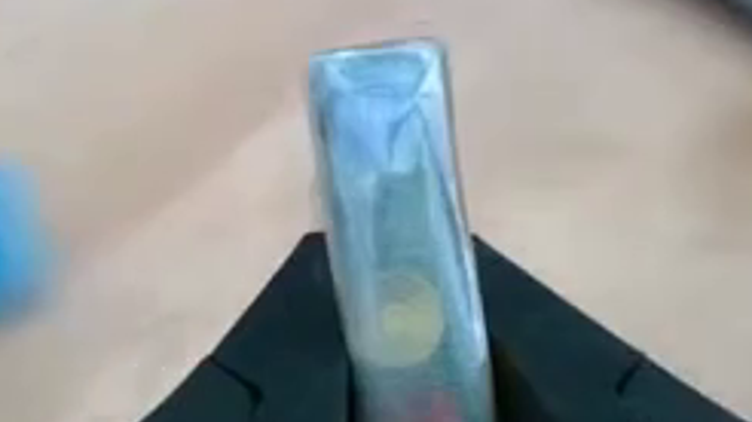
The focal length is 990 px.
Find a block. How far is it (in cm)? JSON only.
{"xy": [392, 285], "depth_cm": 7.9}
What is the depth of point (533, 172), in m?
0.441
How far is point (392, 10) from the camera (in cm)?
50.5
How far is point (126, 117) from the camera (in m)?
0.399
